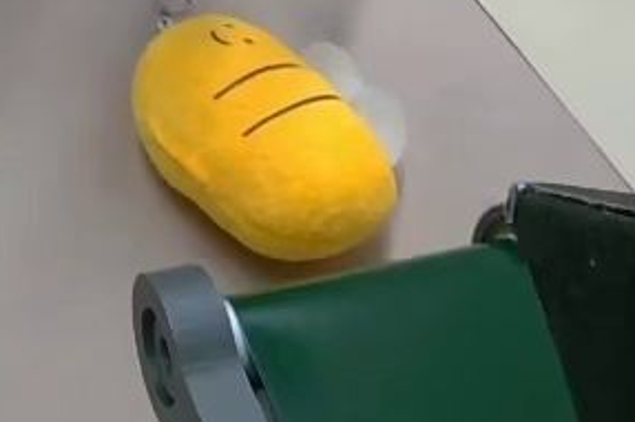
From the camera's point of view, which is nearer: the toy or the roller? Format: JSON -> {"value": "roller"}
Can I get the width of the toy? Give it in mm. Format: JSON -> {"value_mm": 62}
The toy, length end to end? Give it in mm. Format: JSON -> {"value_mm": 99}
